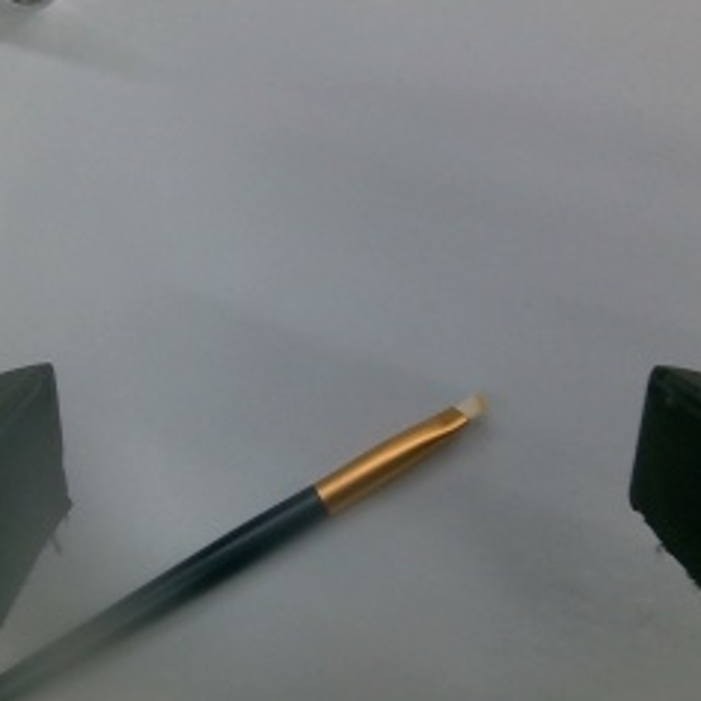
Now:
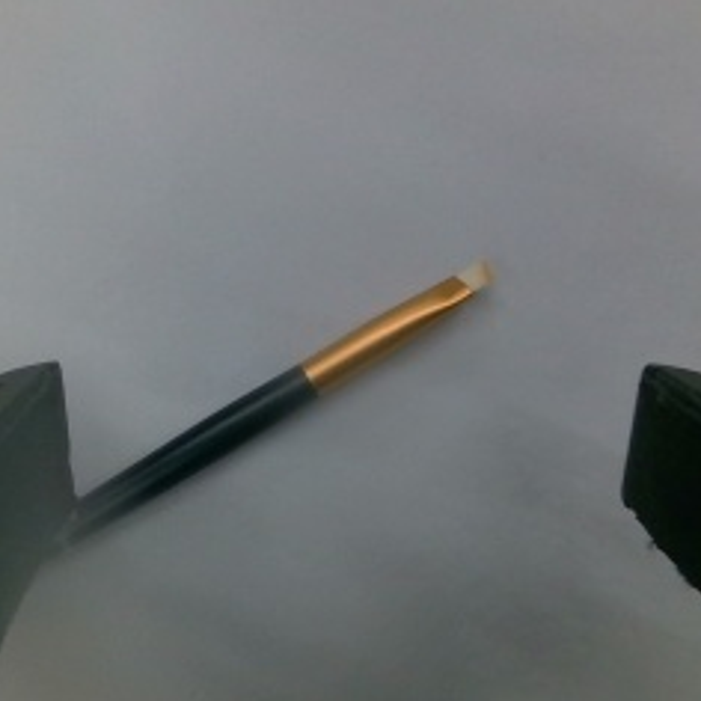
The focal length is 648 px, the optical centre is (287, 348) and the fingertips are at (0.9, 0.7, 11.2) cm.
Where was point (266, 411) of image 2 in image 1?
[279, 528]
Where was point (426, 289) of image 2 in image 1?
[426, 419]
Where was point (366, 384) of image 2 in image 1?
[375, 505]
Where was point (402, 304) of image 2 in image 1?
[405, 431]
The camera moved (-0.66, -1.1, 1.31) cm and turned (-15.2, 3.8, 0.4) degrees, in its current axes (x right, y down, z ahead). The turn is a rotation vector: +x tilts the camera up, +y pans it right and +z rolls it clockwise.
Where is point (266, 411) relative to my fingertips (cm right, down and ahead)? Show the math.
Match in image 1: (279, 528)
Lens distortion: small
With the camera's turn undone = (279, 528) rotated by (15.2, -3.8, -0.4) degrees = (237, 352)
Parallax in y = 352 - 411 = -59 px
Pixels from centre = 352 - 348 = 4 px
Depth = (focal length × move down - pixels from centre × move ahead) / parallax = (648 × (-1.1) - 4 × 1.31) / (-59) = (-712.8 - 5.24) / (-59) = -718.04 / (-59) = 12.2 cm
Right of the camera = (x - centre x) × depth / focal length = (266 - 287) × 12.2 / 648 = -0.4 cm
Down from the camera = (y - centre y) × depth / focal length = (411 - 348) × 12.2 / 648 = 1.2 cm
From the fingertips = (right, down, depth) - fingertips = (-0.4, 1.2, 12.2) - (0.9, 0.7, 11.2) = (-1.3, 0.5, 1.0) cm
Is that point where the fingertips would close? maybe
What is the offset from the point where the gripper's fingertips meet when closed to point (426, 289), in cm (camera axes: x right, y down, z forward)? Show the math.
Match in image 1: (426, 419)
Lens distortion: small
With the camera's turn undone = (426, 419) rotated by (15.2, -3.8, -0.4) degrees = (382, 245)
Parallax in x = 382 - 426 = -44 px
Pixels from centre = 382 - 287 = 95 px
Depth = (focal length × move right - pixels from centre × move ahead) / parallax = (648 × (-0.66) - 95 × 1.31) / (-44) = (-427.68 - 124.45) / (-44) = -552.13 / (-44) = 12.5 cm
Right of the camera = (x - centre x) × depth / focal length = (426 - 287) × 12.5 / 648 = 2.7 cm
Down from the camera = (y - centre y) × depth / focal length = (289 - 348) × 12.5 / 648 = -1.1 cm
From the fingertips = (right, down, depth) - fingertips = (2.7, -1.1, 12.5) - (0.9, 0.7, 11.2) = (1.8, -1.8, 1.3) cm
Is that point where the fingertips would close? no
